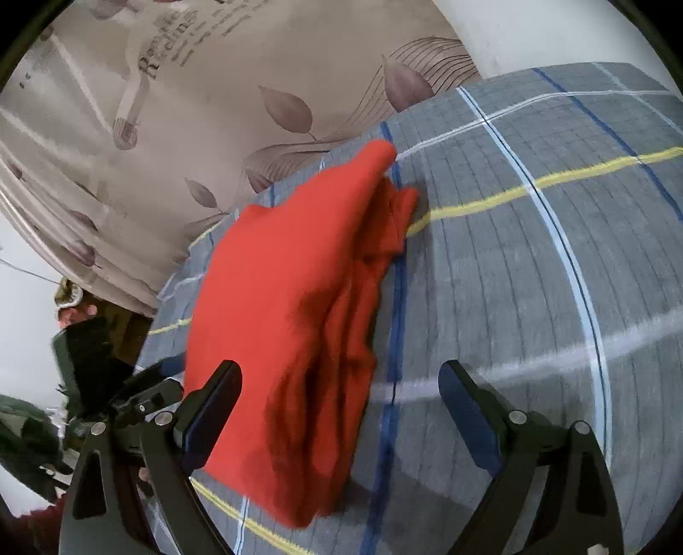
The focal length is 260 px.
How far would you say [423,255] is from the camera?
160 millimetres

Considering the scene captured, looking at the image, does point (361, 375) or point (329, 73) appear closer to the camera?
point (361, 375)

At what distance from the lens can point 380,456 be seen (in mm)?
110

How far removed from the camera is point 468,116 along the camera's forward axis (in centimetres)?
19.4

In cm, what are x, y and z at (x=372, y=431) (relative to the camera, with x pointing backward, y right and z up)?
(-12.1, 1.6, -7.3)

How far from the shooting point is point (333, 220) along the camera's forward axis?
0.15m

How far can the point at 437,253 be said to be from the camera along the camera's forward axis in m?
0.15

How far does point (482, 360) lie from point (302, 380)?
83 mm

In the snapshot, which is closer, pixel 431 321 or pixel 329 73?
pixel 431 321

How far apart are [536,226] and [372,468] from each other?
15.8 centimetres

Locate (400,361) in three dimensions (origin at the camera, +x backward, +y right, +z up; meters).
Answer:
(-0.134, 0.031, -0.038)

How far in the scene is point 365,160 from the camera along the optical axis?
0.16m

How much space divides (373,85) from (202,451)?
1.172 ft

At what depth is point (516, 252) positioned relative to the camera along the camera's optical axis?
0.391ft

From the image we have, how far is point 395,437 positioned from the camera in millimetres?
112

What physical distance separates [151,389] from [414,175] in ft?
0.92
